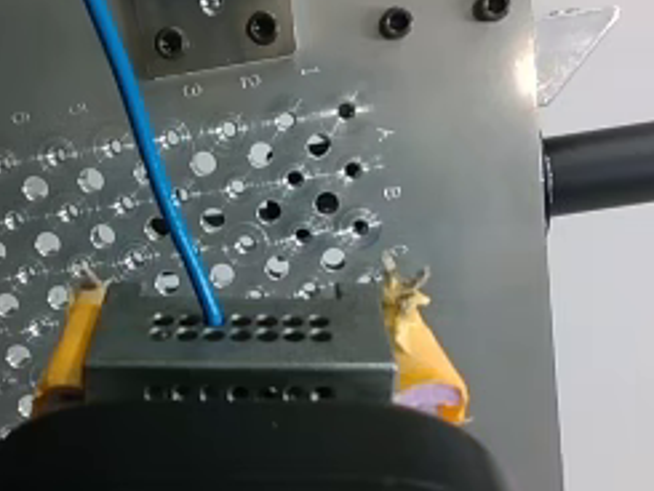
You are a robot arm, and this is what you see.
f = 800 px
Find the depth of the dark connector block @ (241, 366). -> 0.106 metres
Say the depth of pixel (599, 124). -> 0.334 metres
Measured from the camera, is pixel (572, 172) farther than pixel (150, 460)? (Y/N) -> Y
From where the camera sits, does pixel (324, 342) lie nearer than pixel (340, 230)? (Y/N) -> Y
Estimate, in the real 3D scene, the distance from pixel (324, 342) to the dark connector block @ (241, 366). -> 0.013 metres
Say the depth of pixel (286, 22). -> 0.287 metres
